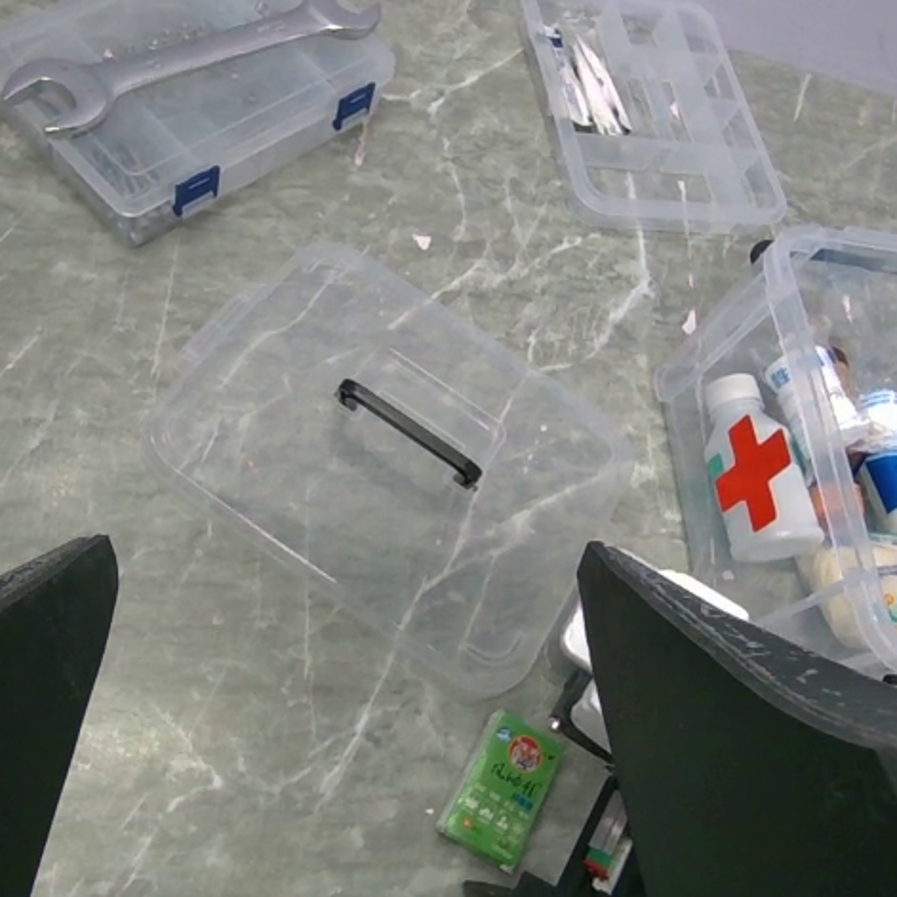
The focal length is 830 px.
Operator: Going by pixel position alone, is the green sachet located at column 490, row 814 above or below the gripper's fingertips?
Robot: The green sachet located at column 490, row 814 appears below the gripper's fingertips in the photo.
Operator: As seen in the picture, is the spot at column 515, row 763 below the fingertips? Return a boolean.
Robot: True.
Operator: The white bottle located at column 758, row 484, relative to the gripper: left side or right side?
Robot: Confirmed: right.
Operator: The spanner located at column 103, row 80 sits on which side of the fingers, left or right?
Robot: Hmm, left.
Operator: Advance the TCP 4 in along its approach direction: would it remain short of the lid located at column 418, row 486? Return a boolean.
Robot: True
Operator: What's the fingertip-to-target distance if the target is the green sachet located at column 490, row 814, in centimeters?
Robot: About 24.5 cm from the green sachet located at column 490, row 814.
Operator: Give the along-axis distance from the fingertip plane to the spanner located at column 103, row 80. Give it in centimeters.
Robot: Something like 33.9 cm.
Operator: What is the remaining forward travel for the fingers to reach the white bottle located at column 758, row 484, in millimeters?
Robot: 165 mm.
